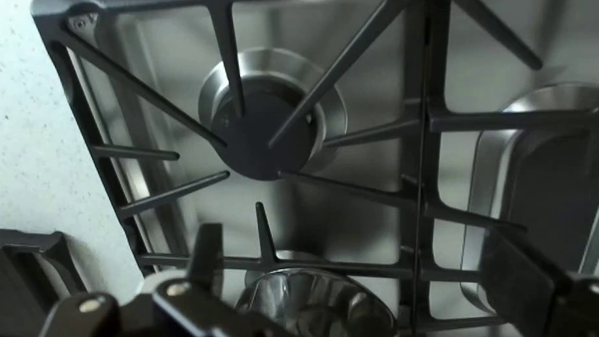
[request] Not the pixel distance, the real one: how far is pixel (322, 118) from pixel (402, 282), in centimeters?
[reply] 18.1cm
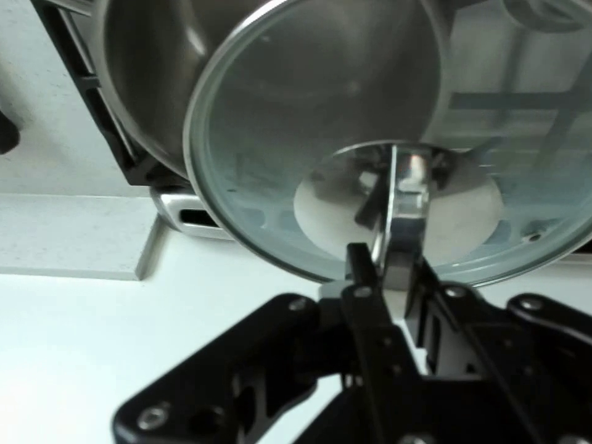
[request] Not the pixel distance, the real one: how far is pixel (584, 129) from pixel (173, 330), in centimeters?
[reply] 38.4cm
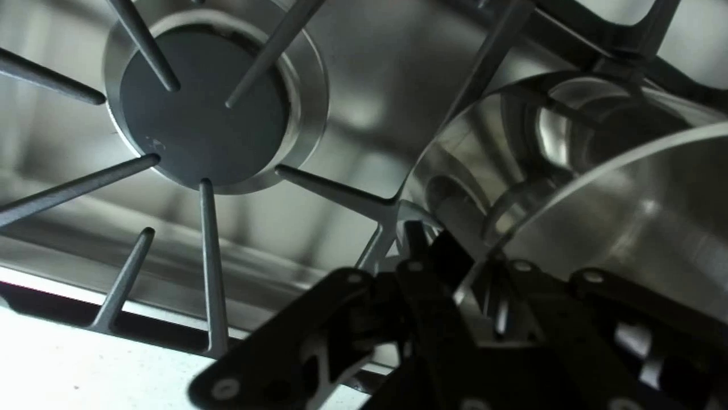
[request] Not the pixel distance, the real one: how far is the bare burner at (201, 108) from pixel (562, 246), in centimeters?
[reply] 23.0cm
